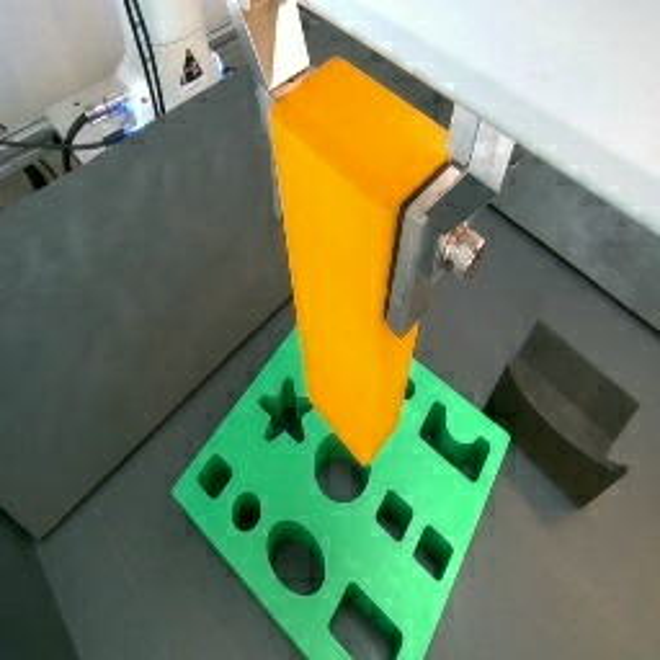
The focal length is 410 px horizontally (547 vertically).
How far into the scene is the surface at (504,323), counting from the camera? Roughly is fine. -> About 0.51 meters.
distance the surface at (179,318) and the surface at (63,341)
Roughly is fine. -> It comes to 0.11 meters.
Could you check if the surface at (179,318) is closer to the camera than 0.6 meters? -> yes
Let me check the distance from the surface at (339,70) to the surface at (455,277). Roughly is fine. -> roughly 0.45 meters
